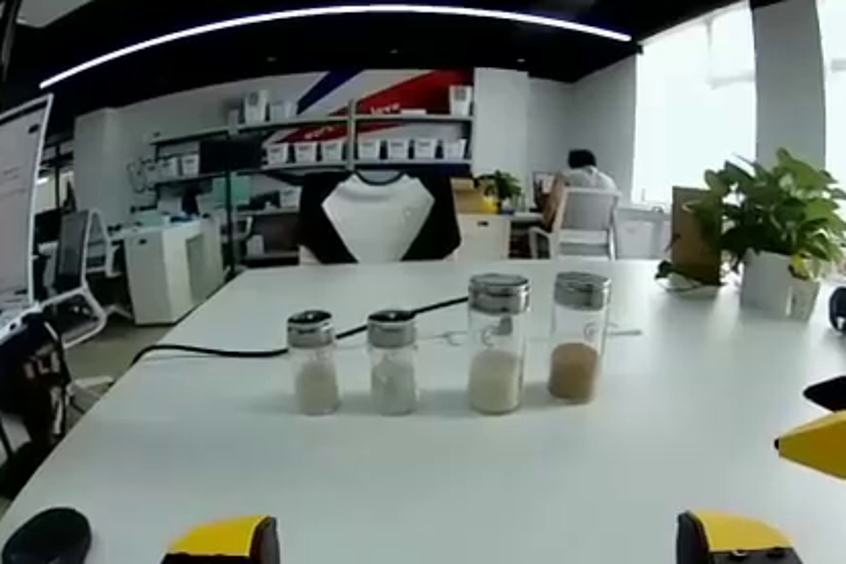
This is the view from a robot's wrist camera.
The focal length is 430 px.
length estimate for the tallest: 5 inches
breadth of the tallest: 2 inches
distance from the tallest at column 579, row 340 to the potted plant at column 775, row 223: 26 inches
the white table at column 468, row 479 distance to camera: 12 inches
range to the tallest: 16 inches
